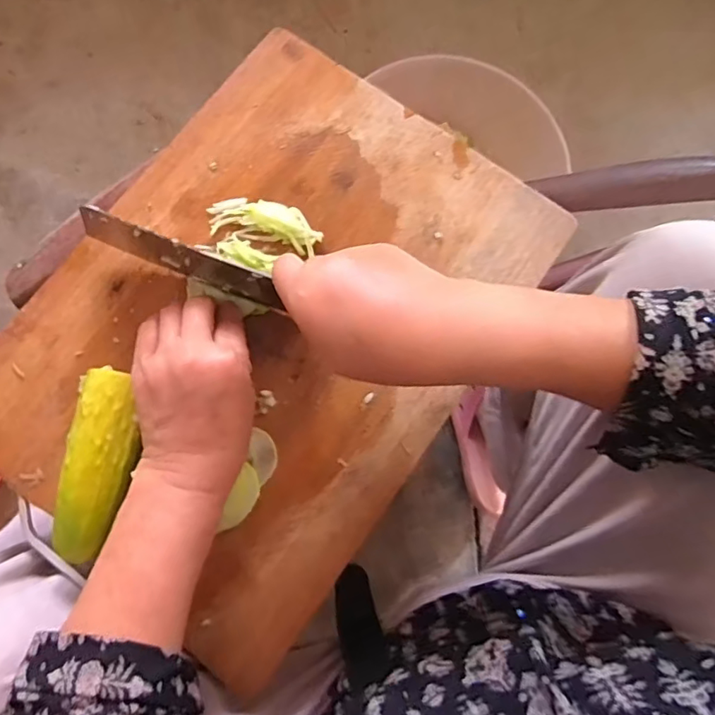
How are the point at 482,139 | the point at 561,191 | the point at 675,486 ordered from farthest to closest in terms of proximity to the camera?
the point at 482,139, the point at 561,191, the point at 675,486

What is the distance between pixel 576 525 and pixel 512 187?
0.793 ft

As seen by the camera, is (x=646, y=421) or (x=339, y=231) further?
(x=339, y=231)

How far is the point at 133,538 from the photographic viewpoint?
302 millimetres

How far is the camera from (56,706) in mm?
266

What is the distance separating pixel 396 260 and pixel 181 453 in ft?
0.54

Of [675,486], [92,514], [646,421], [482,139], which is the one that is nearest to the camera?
[646,421]

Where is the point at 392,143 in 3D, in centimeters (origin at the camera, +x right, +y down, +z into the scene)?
(2.6, -16.9, 42.0)

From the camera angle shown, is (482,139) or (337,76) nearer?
(337,76)

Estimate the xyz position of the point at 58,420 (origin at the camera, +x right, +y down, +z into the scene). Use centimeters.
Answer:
(-21.4, 4.4, 37.5)

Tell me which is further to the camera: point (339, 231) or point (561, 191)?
point (561, 191)

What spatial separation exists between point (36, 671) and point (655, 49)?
118.3 centimetres

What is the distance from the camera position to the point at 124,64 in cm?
80.3

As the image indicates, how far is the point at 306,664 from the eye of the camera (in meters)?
0.43

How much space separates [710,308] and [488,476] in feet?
1.58

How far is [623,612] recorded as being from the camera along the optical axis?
0.39m

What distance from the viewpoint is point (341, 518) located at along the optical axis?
0.39m

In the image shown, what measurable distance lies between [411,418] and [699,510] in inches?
6.81

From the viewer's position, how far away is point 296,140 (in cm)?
41.0

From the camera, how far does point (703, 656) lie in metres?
0.26

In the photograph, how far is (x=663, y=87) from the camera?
97.6 centimetres

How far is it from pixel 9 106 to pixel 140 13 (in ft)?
0.88

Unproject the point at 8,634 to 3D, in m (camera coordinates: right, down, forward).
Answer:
(-0.199, 0.154, 0.312)
